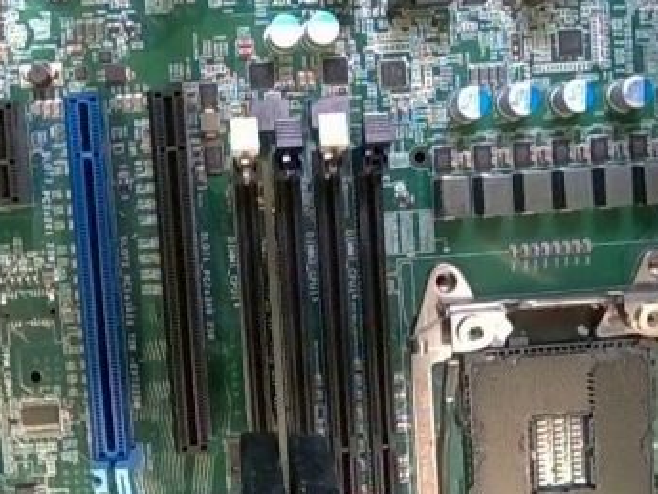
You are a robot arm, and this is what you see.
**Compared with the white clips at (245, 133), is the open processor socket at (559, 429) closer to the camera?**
no

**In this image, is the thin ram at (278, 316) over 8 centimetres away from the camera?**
yes

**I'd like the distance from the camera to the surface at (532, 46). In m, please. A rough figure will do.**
I'd say 0.20 metres.

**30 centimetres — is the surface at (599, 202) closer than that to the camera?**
yes

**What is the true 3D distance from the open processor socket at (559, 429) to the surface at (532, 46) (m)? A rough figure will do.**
Looks like 0.10 metres.

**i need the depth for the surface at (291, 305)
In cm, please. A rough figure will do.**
Its depth is about 19 centimetres.

